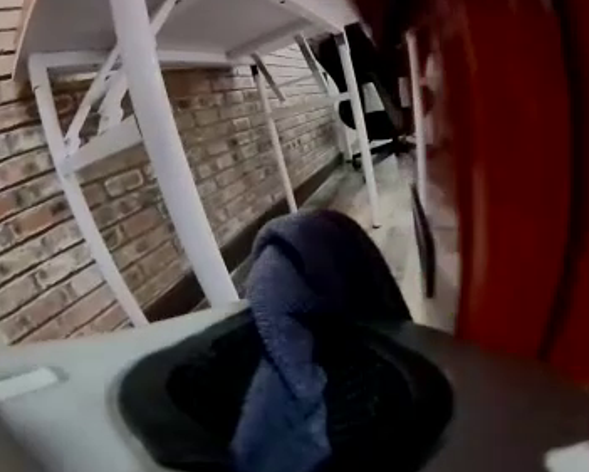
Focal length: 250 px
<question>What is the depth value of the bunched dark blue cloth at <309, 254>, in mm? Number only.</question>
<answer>101</answer>
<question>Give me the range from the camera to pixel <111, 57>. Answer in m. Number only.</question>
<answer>0.344</answer>
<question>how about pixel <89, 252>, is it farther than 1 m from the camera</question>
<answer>no</answer>
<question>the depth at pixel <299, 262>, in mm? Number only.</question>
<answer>101</answer>
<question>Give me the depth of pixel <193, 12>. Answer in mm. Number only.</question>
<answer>343</answer>
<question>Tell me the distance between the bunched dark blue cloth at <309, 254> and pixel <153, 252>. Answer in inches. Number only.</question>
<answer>29.7</answer>
